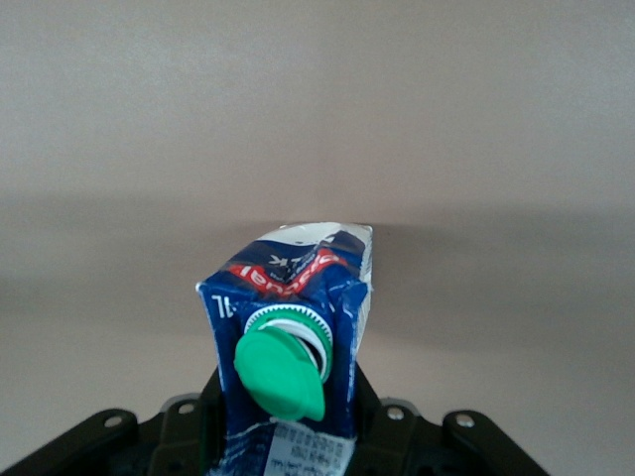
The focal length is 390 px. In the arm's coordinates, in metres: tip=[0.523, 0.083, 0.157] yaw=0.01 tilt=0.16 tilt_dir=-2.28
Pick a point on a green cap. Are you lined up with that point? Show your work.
Green cap: pixel (276, 371)
Where the gripper would land: (294, 379)
Offset right in the picture ≈ 0.002 m
Offset up in the picture ≈ 0.031 m
Picture right, in the arm's axes = (cos(yaw), sin(yaw)) = (cos(0.01), sin(0.01)) = (1.000, 0.010)
Picture up, in the arm's axes = (-sin(yaw), cos(yaw)) = (-0.010, 1.000)
Move = offset right × picture right + offset up × picture up = 0.002 × (1.000, 0.010) + 0.031 × (-0.010, 1.000) = (0.002, 0.031) m
Goal = tip + move = (0.523, 0.083) + (0.002, 0.031) = (0.525, 0.114) m
Length of the move = √(0.002² + 0.031²) = 0.031 m
Lined up (within 0.02 m)? 0.031 ≥ 0.02, so no
